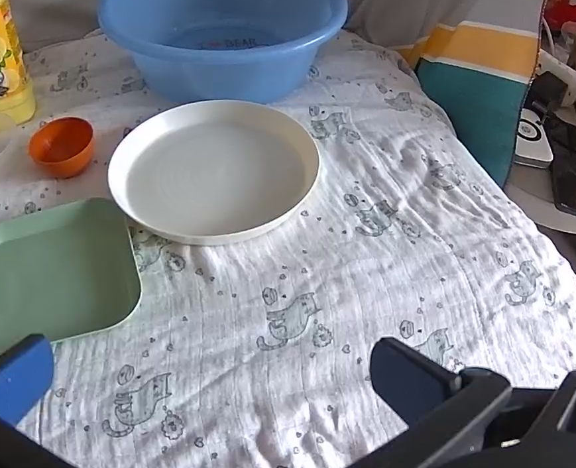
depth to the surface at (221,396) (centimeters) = 30.3
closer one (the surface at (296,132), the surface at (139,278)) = surface at (139,278)
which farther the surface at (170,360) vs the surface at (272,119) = surface at (272,119)
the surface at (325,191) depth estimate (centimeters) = 43.5
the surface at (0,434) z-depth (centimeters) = 6.0
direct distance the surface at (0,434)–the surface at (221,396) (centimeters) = 25.4
